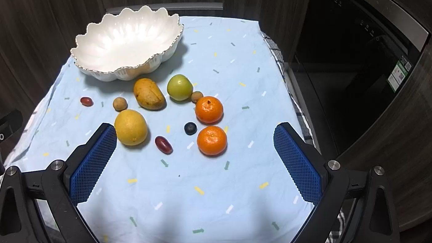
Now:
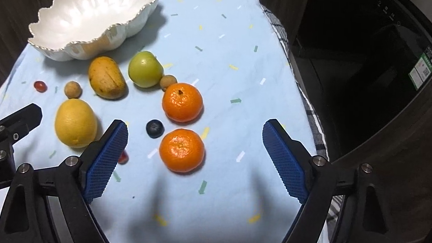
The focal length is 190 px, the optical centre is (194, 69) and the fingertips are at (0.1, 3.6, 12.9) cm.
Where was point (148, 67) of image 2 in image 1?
[184, 86]
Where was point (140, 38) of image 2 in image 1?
[169, 63]
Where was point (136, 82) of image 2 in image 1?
[174, 97]
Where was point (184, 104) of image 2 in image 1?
[212, 109]
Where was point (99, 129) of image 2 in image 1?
[148, 131]
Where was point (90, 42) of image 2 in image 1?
[135, 67]
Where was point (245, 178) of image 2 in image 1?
[255, 158]
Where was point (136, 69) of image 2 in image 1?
[174, 87]
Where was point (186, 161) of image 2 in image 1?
[216, 146]
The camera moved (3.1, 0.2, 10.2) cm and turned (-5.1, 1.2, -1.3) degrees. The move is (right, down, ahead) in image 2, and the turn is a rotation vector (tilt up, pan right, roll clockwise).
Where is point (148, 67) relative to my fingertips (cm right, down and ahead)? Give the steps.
Match in image 1: (184, 86)
Lens distortion: small
Without the rotation = (184, 86) rotated by (5.1, -1.2, 1.3) degrees = (180, 69)
Parallax in x = 180 − 148 = 32 px
Pixels from centre = 180 − 194 = -14 px
Depth = (focal length × move right − pixels from centre × move ahead) ÷ parallax = (190 × 3.1 − (-14) × 10.2) ÷ 32 = (589 − (-142.8)) ÷ 32 = 731.8 ÷ 32 = 22.9 cm
Right of the camera = (x − centre x) × depth ÷ focal length = (148 − 194) × 22.9 ÷ 190 = -5.5 cm
Down from the camera = (y − centre y) × depth ÷ focal length = (67 − 69) × 22.9 ÷ 190 = -0.2 cm
Offset = (right, down, depth) − fingertips = (-5.5, -0.2, 22.9) − (0.1, 3.6, 12.9) = (-5.6, -3.8, 10.0) cm
Between the fingers? no
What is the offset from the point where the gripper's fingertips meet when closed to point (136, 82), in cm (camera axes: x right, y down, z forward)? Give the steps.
Match in image 1: (174, 97)
Lens distortion: small
Without the rotation = (174, 97) rotated by (5.1, -1.2, 1.3) degrees = (170, 79)
Parallax in x = 170 − 136 = 34 px
Pixels from centre = 170 − 194 = -24 px
Depth = (focal length × move right − pixels from centre × move ahead) ÷ parallax = (190 × 3.1 − (-24) × 10.2) ÷ 34 = (589 − (-244.8)) ÷ 34 = 833.8 ÷ 34 = 24.5 cm
Right of the camera ≈ -7.8 cm
Down from the camera ≈ 1.8 cm
Offset = (right, down, depth) − fingertips = (-7.8, 1.8, 24.5) − (0.1, 3.6, 12.9) = (-7.9, -1.8, 11.6) cm
Between the fingers? no
